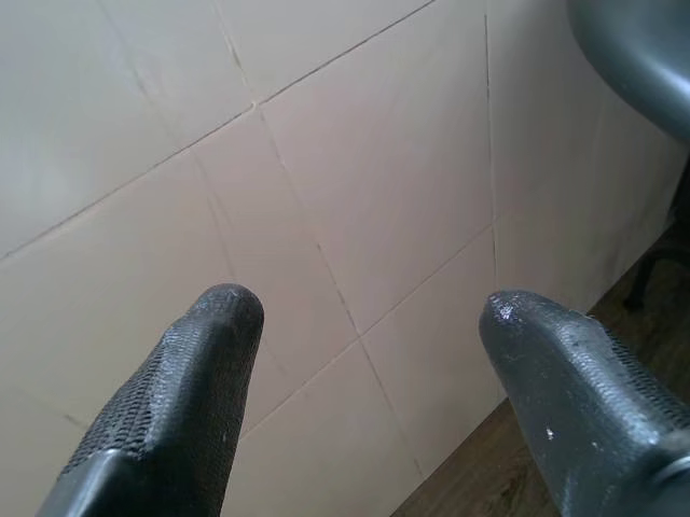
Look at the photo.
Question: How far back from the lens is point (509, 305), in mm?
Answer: Its depth is about 90mm.

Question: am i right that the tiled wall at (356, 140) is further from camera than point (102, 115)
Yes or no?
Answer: yes

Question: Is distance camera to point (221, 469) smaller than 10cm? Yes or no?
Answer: yes

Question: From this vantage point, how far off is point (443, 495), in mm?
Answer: That's 745mm.

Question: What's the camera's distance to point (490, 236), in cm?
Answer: It's 49.9cm away.

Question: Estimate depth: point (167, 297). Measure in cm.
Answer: It's roughly 28.1cm from the lens.

